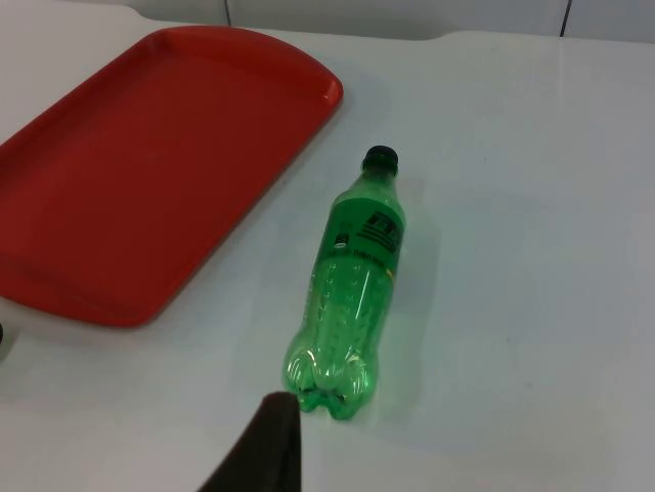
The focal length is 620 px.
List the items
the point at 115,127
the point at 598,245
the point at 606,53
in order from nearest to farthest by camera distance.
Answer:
the point at 598,245 < the point at 115,127 < the point at 606,53

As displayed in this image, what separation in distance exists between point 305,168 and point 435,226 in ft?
0.454

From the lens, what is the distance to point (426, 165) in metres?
0.582

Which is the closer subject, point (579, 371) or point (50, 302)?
point (579, 371)

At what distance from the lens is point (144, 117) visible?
64.3cm

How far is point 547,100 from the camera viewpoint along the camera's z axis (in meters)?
0.636

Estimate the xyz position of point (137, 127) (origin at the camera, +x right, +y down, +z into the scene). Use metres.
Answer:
(-0.190, -0.137, 0.632)

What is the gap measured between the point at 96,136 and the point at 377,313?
0.364 metres

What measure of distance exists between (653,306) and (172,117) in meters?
0.472

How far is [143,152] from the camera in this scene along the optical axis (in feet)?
1.991

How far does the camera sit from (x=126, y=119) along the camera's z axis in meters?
0.642

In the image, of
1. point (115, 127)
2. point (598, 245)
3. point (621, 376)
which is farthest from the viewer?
point (115, 127)

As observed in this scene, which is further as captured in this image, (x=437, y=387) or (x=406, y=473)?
(x=437, y=387)

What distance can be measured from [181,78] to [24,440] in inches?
16.37

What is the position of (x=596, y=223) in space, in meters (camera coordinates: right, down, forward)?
(0.225, -0.033, 0.526)

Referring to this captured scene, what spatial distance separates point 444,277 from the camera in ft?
1.629

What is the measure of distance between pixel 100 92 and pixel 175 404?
1.257 feet

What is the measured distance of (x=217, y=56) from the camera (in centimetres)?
69.7

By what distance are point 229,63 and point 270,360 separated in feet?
1.253

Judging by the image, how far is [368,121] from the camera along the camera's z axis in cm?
62.8

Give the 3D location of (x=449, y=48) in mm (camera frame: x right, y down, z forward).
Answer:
(139, -242, 706)

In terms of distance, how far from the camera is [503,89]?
25.67 inches

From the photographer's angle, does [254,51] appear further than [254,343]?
Yes
